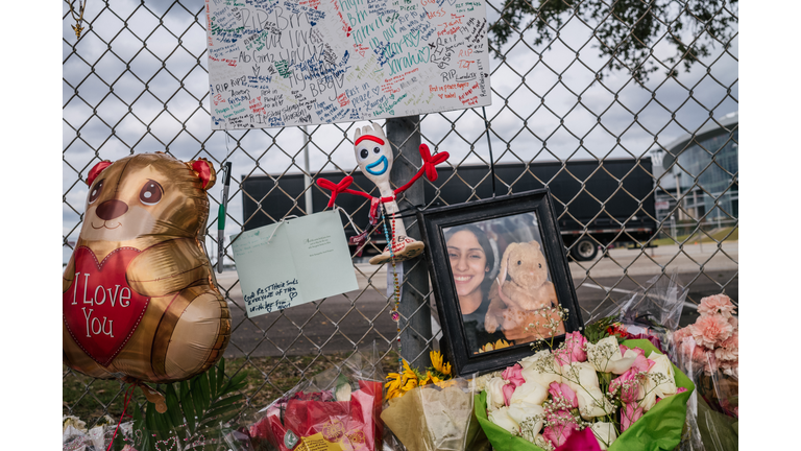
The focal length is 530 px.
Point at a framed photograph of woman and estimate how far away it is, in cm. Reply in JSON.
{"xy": [499, 279], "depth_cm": 99.7}
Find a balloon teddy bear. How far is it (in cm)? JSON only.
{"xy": [143, 275], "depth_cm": 84.4}
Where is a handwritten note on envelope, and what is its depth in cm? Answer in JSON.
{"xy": [293, 262], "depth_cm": 102.3}
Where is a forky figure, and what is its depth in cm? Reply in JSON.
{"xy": [380, 175], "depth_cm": 98.4}
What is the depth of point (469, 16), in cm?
100.8
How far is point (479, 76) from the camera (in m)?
1.006
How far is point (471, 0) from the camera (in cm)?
100.8
